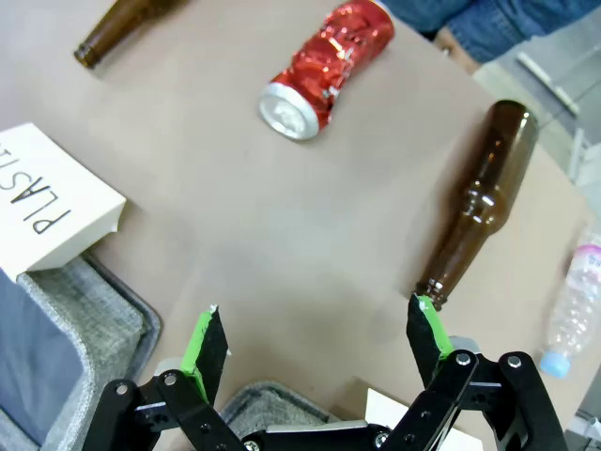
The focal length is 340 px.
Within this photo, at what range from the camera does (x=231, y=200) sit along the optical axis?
0.254 meters

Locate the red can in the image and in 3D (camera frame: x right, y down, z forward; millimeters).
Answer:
(327,64), at (20, -122, 231)

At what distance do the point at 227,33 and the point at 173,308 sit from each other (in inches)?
9.35

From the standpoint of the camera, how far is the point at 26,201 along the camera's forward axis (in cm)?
16.3

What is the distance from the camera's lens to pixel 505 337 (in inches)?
10.56

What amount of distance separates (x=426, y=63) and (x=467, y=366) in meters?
0.293

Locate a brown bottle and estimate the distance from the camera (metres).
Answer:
(479, 197), 0.228 metres

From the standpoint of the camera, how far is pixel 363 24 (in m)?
0.232

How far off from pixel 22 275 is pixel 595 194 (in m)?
1.768

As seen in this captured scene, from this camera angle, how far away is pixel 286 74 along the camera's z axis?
0.223 meters

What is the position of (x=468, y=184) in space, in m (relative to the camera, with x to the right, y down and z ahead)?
(0.127, -0.035, 0.237)

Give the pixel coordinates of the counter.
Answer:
(283, 216)

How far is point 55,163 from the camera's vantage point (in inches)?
7.74

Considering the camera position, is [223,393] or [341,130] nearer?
[223,393]

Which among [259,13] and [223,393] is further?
[259,13]

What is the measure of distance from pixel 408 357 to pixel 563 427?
263 millimetres

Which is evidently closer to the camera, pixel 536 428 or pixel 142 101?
pixel 536 428

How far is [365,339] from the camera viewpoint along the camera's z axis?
254 millimetres

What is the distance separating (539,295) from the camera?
0.278 m

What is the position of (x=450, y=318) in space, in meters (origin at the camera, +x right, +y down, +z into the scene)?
(0.126, 0.074, 0.264)
